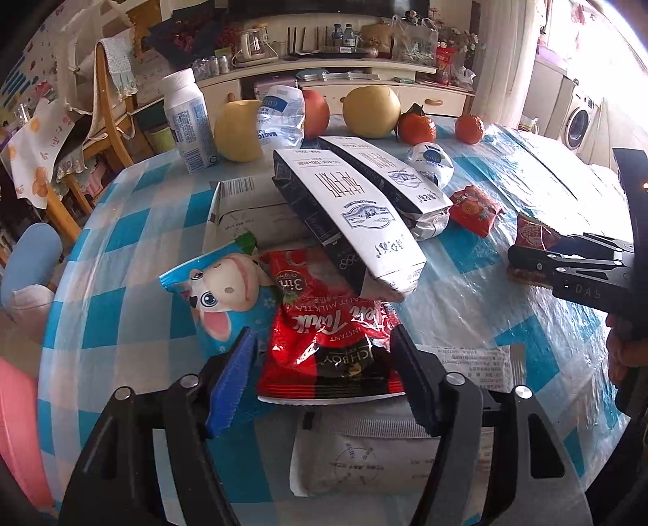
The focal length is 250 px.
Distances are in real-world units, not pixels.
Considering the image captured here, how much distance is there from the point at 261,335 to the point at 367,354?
0.182ft

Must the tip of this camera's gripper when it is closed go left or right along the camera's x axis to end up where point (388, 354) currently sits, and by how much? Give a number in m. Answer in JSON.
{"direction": "right", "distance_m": 0.030}

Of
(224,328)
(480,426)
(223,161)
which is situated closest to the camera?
(480,426)

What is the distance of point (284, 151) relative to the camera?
178 millimetres

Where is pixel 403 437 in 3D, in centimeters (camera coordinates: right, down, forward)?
(3.7, 8.1, 9.4)

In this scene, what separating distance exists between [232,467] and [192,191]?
26.8 centimetres

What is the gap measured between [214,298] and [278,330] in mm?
45

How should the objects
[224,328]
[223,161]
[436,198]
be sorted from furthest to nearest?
1. [223,161]
2. [436,198]
3. [224,328]

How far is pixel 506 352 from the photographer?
12.6 cm

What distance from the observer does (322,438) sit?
100 mm

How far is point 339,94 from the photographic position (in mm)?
1090

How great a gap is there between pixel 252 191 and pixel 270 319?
124 millimetres

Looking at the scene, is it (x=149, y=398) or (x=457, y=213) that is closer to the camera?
(x=149, y=398)

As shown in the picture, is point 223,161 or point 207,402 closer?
point 207,402

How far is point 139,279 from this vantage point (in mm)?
175

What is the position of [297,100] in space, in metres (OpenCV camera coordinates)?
(-0.032, -0.185, 0.230)

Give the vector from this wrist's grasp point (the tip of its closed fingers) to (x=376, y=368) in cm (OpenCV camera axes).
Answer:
(2.4, 1.2, -2.3)

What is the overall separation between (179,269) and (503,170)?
0.407m

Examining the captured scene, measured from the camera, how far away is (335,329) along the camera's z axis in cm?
11.9

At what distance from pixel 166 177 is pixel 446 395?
367mm

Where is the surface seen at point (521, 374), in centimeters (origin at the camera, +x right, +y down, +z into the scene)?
(13.0, 7.1, 11.5)

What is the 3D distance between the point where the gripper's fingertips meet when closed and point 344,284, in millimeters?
29

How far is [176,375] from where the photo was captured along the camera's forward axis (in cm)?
13.0

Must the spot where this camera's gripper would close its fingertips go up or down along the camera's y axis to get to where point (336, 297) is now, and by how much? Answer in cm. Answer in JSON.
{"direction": "up", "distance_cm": 1.9}

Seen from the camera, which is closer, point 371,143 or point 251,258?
point 251,258

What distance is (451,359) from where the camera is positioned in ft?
0.446

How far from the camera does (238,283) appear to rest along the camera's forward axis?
5.52 inches
